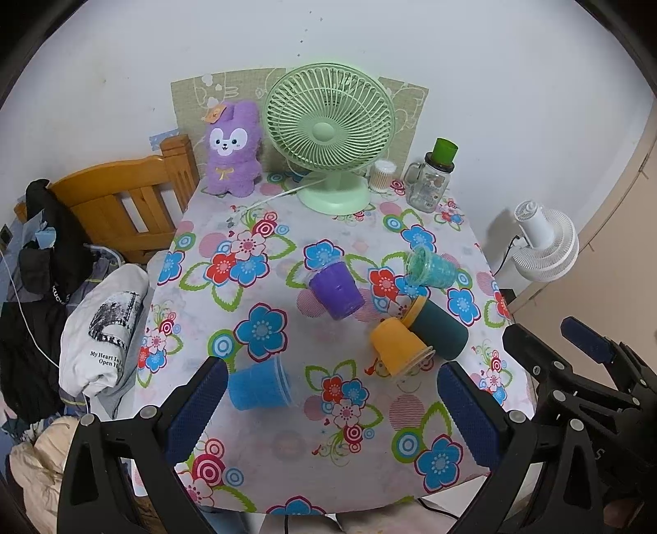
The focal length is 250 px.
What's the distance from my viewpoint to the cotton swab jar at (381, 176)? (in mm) The cotton swab jar at (381, 176) sits 566 mm from the camera.
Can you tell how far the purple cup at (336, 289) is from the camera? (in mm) The range from the camera to the purple cup at (336, 289) is 372 mm.
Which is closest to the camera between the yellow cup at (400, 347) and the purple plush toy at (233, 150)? In the depth comparison of the yellow cup at (400, 347) and the purple plush toy at (233, 150), the closer one is the yellow cup.
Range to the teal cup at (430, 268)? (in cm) From the viewpoint of this photo, the teal cup at (430, 268) is 40.9 cm away.
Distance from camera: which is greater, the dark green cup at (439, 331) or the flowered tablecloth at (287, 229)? Given the dark green cup at (439, 331) and the flowered tablecloth at (287, 229), the farther one from the lens is the flowered tablecloth.
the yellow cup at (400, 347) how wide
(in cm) The true width of the yellow cup at (400, 347) is 6.2 cm.
